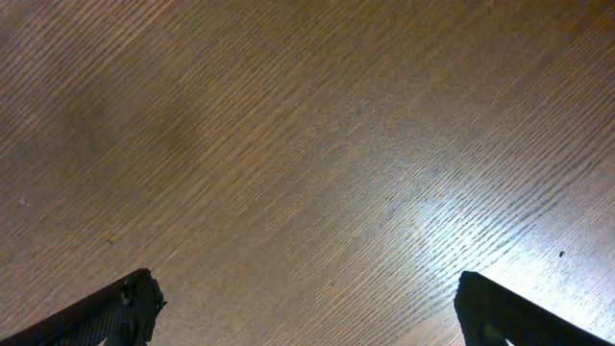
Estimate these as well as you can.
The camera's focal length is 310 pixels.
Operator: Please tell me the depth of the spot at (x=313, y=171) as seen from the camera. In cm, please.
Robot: Approximately 19.7 cm
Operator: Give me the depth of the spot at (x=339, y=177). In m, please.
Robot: Approximately 0.200 m
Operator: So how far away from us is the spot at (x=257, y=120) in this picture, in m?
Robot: Approximately 0.189 m
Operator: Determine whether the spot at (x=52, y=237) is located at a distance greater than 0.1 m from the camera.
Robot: Yes
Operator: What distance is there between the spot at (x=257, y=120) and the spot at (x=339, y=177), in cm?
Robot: Approximately 6.3 cm
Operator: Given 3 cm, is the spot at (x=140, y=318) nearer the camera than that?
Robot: No
